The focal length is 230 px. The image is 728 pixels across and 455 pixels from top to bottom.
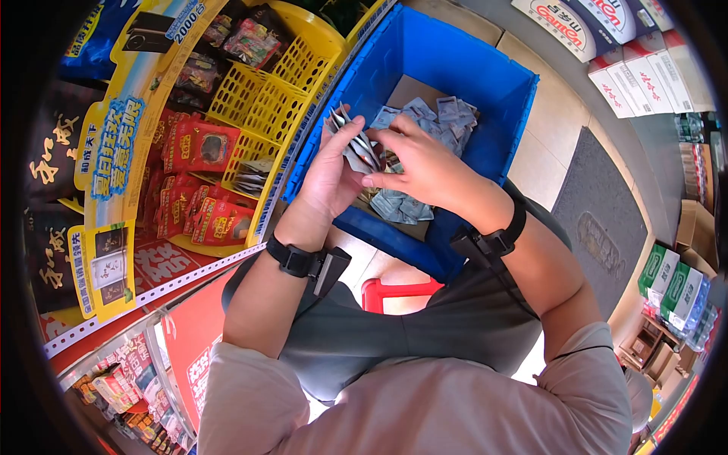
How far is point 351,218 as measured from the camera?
0.677 m

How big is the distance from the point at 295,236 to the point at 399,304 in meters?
0.706

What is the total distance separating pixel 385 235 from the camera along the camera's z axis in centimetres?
70.2

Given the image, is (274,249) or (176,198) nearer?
(274,249)

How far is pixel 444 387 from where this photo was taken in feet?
0.748

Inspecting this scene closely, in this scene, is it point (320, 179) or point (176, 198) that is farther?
point (176, 198)

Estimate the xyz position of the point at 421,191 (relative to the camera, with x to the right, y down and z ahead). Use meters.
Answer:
(0.051, -0.037, 0.270)

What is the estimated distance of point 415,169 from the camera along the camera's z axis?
0.264 meters

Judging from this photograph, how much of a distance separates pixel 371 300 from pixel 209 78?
0.807 meters

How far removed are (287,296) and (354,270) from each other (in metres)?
0.594

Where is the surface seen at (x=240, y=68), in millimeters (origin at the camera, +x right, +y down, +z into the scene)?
(-360, -403, 428)

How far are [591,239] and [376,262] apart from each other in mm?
1130

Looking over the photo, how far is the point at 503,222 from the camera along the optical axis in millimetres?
242

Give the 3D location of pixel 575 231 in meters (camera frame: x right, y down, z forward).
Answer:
(0.956, 0.043, 0.825)

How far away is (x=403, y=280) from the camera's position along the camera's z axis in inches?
33.71

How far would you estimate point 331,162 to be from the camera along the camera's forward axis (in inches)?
10.63

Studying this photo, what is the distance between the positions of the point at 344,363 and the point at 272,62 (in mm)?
701

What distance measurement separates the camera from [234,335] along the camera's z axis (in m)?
0.242

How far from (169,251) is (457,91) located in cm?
100.1

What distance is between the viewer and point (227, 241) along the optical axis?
52.4 cm
